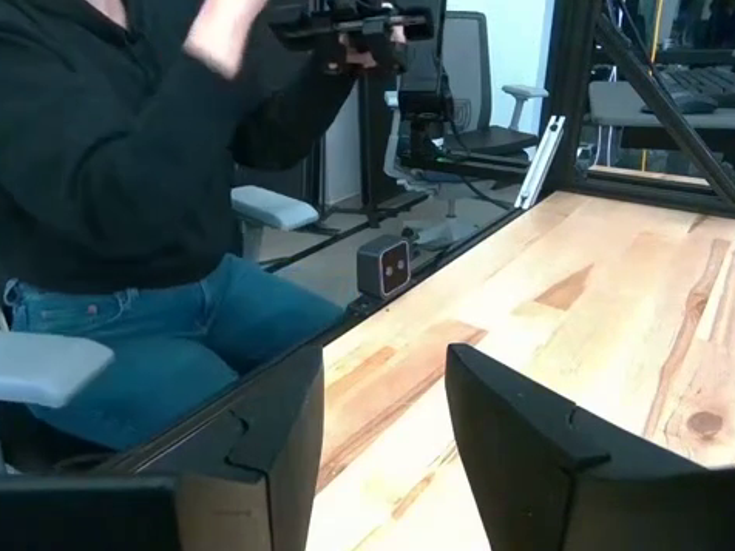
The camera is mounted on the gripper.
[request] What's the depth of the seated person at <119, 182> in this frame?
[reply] 42.5 cm
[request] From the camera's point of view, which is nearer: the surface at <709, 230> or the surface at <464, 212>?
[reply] the surface at <709, 230>
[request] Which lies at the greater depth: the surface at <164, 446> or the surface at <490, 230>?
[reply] the surface at <490, 230>
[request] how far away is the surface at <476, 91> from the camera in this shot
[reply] 242.5 cm
